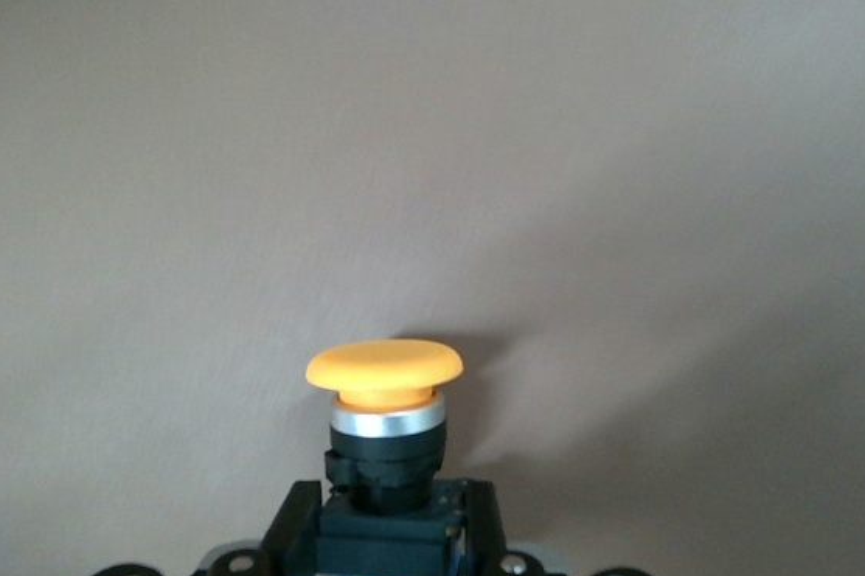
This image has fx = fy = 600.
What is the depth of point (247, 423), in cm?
19.8
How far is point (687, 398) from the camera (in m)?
0.174
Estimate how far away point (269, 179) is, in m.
0.197
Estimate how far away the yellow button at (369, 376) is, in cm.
14.6
